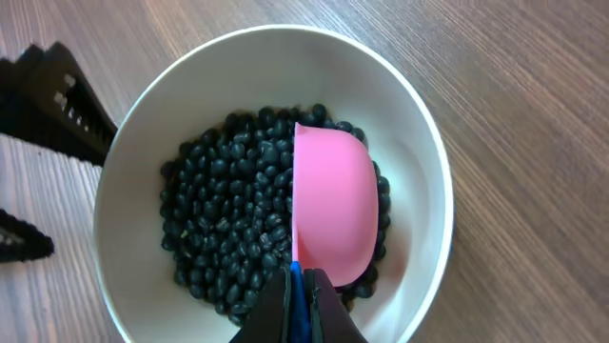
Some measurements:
Q1. In a straight line, how far is the white bowl at (276, 65) from the fingertips? [centimetres] Leave out the unit.
A1. 12.0

